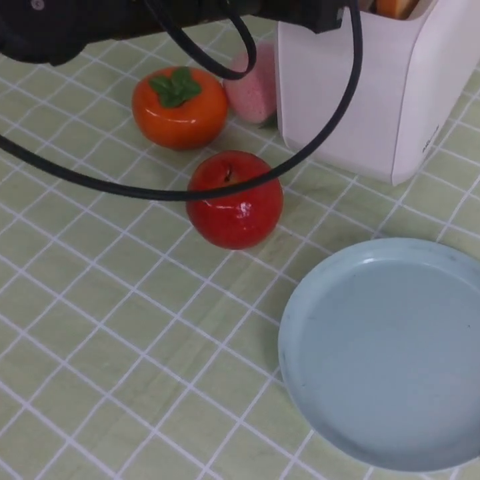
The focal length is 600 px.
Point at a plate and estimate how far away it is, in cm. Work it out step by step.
Pixel: (402, 317)
Endpoints: (342, 451), (455, 250)
Apparent size = √((455 − 342)² + (451 − 250)²) = 231 px
Actual size ≈ 18.5 cm
Depth = focal length × actual size / apparent size = 600 × 18.5 / 231 = 48.1 cm
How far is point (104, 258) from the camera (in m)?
0.54
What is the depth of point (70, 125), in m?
0.65
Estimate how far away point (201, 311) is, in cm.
50.3
